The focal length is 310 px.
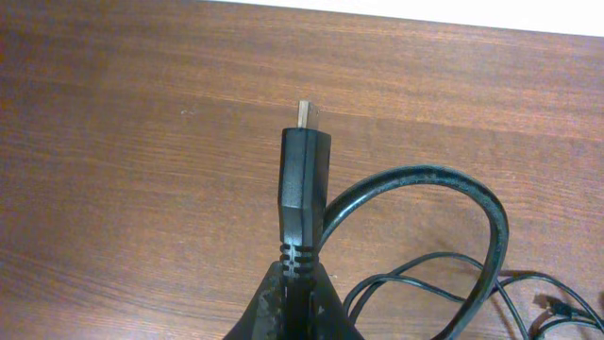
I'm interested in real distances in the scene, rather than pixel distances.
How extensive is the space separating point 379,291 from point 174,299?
241mm

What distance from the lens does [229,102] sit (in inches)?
15.99

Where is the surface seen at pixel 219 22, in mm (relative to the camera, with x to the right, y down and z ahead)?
(-118, -211, 431)

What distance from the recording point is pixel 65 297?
0.362 metres

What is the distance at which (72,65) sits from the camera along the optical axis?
1.392 feet

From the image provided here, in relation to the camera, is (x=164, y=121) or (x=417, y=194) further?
(x=164, y=121)

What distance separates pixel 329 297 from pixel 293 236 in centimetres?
1.7

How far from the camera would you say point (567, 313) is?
343 millimetres

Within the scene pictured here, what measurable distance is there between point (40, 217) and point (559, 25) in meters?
0.716

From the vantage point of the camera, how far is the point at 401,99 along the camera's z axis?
15.77 inches

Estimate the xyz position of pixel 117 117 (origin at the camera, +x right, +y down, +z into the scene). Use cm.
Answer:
(-24.7, -7.1, 40.6)

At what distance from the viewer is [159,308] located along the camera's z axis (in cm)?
35.6

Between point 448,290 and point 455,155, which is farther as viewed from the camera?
point 455,155

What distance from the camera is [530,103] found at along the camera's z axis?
1.295 ft

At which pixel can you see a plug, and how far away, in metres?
[304,184], 0.078 metres

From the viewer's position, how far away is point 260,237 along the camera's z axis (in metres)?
0.370

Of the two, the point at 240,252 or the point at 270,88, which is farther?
the point at 270,88

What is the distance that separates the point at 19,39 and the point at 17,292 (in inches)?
13.67
